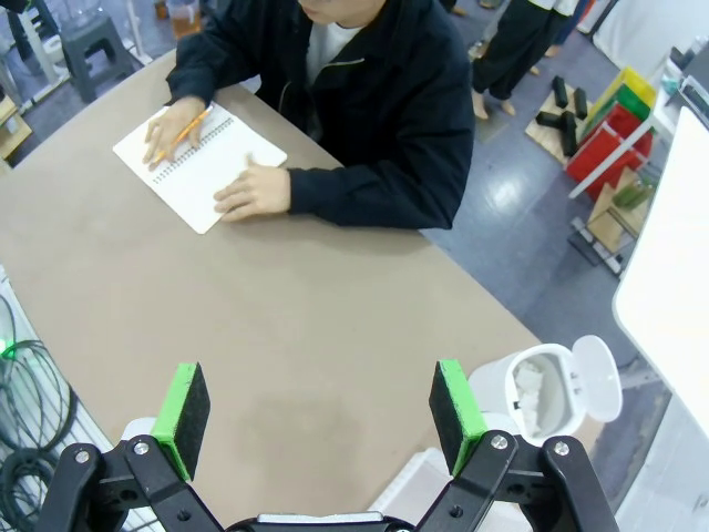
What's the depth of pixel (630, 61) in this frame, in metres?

~2.60 m

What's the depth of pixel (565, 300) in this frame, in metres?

~1.71 m

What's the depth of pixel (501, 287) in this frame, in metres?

~1.68 m

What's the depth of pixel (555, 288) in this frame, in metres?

~1.73 m

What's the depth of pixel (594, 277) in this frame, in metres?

~1.79 m

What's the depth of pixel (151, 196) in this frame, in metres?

~0.63 m

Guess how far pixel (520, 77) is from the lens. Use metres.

~1.77 m

